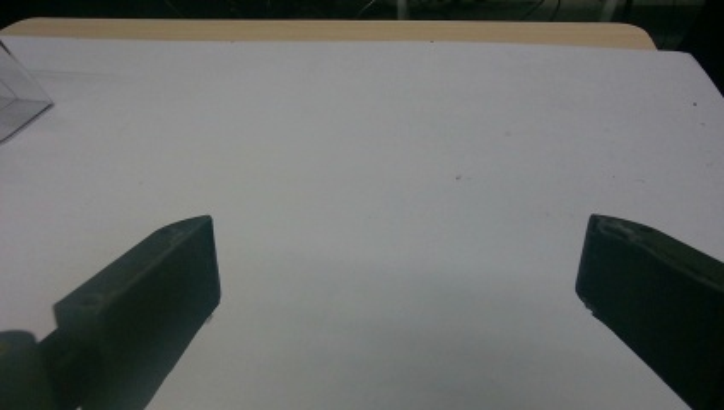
<question>Which of these is closer to the viewer: the spot at pixel (490, 303) or the spot at pixel (661, 79)?</question>
<answer>The spot at pixel (490, 303).</answer>
<question>Let me know whether the spot at pixel (291, 79) is farther from the camera than 770 millimeters.</question>
<answer>No.</answer>
<question>What's the camera depth reading for the spot at pixel (653, 361)? Answer in millimetres.</question>
<answer>Approx. 70 millimeters.</answer>
<question>Identify whichever of the spot at pixel (193, 127) and the spot at pixel (461, 349) lies farther from the camera.</question>
<answer>The spot at pixel (193, 127).</answer>
<question>So how far is the spot at pixel (661, 79) from the spot at pixel (193, 127)? Answer in millimetres.</question>
<answer>Approx. 343 millimeters.</answer>
<question>From this vantage point, how far off is the spot at pixel (147, 166)? Answer in millimetres.</question>
<answer>Approx. 256 millimeters.</answer>
<question>Measure how far the spot at pixel (147, 166) and the spot at pixel (291, 79) are from each other. Answer in millimetres.</question>
<answer>Approx. 131 millimeters.</answer>
